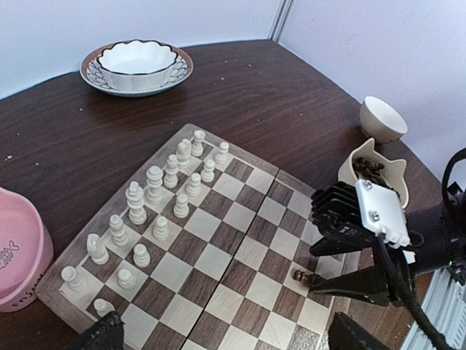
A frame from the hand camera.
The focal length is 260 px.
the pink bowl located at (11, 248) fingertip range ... 10.3 inches
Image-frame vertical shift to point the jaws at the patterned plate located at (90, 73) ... up
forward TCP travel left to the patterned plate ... 14.1 inches
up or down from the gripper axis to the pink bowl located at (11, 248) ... down
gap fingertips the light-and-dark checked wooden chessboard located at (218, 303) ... 5.6 inches
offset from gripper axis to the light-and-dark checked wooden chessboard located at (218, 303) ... left: 0.3 inches, down: 3.8 inches
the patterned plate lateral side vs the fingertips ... left
